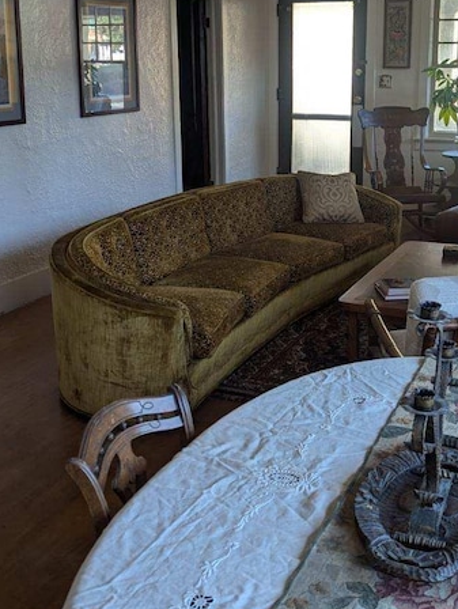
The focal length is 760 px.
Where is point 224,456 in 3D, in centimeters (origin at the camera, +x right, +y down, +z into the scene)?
(-1, 30, 156)

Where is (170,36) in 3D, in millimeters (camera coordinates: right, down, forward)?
(-471, -2151, 5927)

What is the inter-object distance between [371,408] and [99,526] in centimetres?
64

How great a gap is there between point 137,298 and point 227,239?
1.64 metres

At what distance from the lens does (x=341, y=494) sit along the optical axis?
142cm

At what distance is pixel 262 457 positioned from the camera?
1553 mm

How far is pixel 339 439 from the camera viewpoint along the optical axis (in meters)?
1.61

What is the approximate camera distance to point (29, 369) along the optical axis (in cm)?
394

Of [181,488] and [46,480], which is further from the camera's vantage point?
[46,480]

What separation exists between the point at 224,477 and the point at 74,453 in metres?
1.76

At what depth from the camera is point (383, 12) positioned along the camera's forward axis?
7119mm

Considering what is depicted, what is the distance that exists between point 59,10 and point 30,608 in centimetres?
376

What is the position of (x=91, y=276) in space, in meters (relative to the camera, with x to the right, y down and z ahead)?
(-0.56, -0.12, 3.17)

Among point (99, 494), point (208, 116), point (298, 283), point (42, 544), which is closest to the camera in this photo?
point (99, 494)

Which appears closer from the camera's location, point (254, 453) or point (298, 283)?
point (254, 453)

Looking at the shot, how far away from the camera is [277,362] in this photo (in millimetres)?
3891

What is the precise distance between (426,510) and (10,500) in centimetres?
191

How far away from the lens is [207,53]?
6882mm

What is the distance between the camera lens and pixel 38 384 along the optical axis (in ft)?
12.4

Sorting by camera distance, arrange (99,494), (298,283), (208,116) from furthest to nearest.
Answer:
(208,116)
(298,283)
(99,494)

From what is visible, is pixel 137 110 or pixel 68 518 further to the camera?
pixel 137 110

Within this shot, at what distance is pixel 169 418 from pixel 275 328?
8.16 ft

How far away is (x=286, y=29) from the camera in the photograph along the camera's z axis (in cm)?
754
